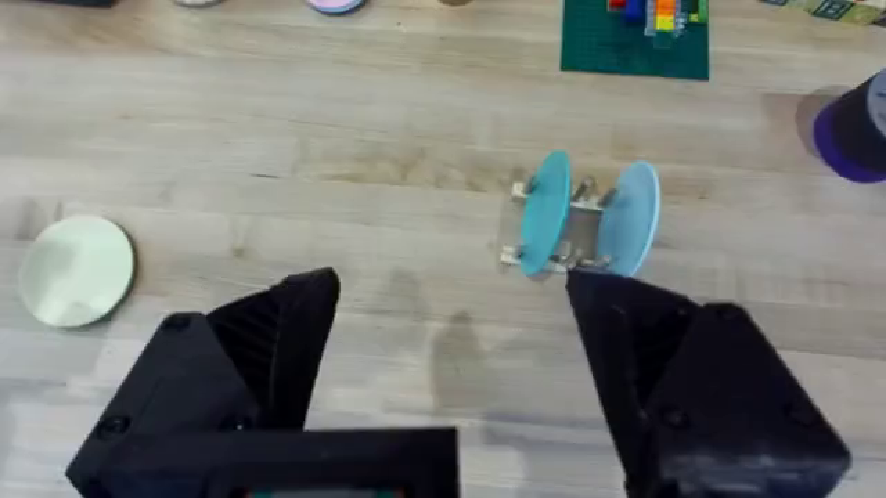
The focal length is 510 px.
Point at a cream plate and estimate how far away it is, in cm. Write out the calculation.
Pixel: (76, 270)
Opposite edges: (51, 325), (105, 218)
Apparent size = sqrt((105 - 51)**2 + (325 - 218)**2) = 120 px
Physical size ~ 11.9 cm
Depth = focal length * physical size / apparent size = 510 * 11.9 / 120 = 50.6 cm
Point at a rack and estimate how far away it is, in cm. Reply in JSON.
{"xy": [579, 237], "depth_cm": 51.4}
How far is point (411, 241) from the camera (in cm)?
52.0
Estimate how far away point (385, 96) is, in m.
0.557
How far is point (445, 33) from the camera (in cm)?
57.1
